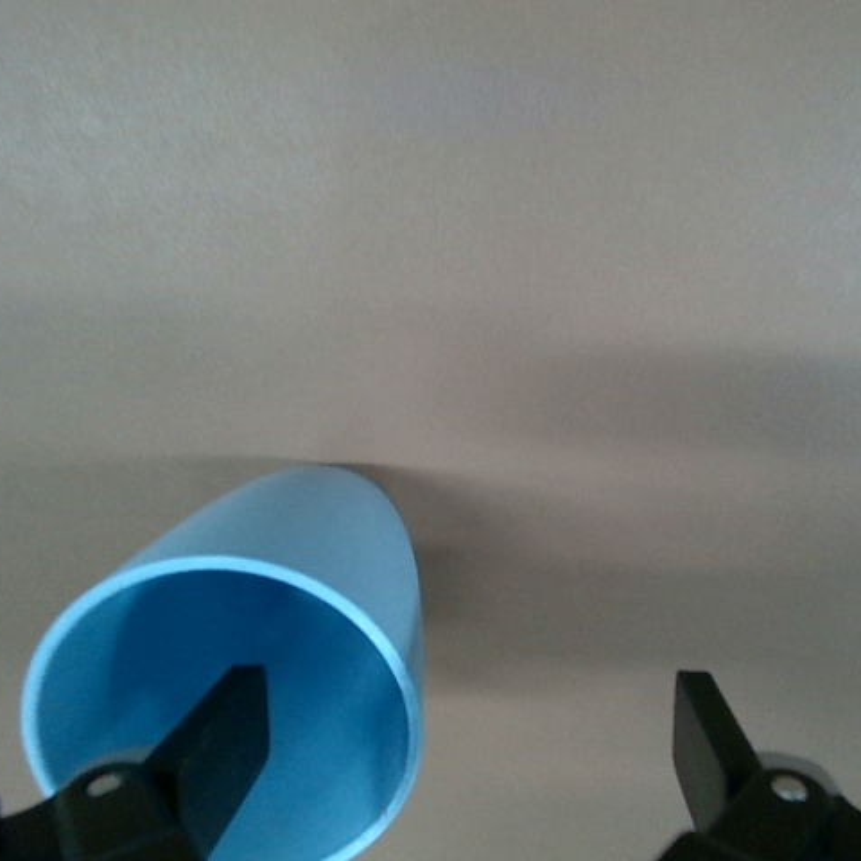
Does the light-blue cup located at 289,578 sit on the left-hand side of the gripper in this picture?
Yep
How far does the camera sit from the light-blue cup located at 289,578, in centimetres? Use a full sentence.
In this image, the depth of the light-blue cup located at 289,578 is roughly 13.6 cm.
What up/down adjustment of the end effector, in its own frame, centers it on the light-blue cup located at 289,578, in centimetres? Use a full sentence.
Viewed through the wrist-mounted camera, the light-blue cup located at 289,578 is displaced vertically from the gripper's boresight by 3.4 cm up.
